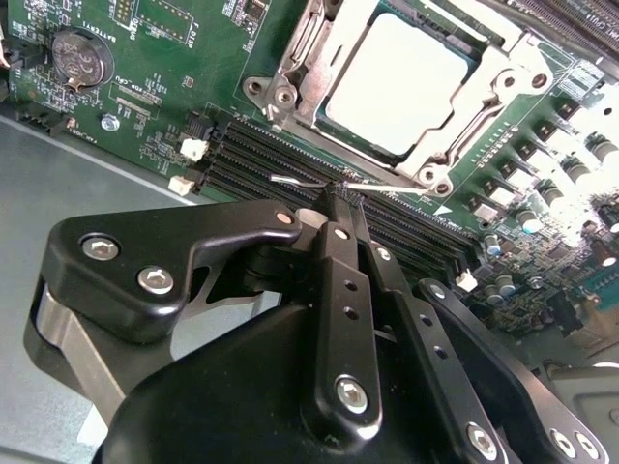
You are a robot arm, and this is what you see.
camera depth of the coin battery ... 5.9 inches
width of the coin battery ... 0.9 inches
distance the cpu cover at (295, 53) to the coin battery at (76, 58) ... 3.4 inches
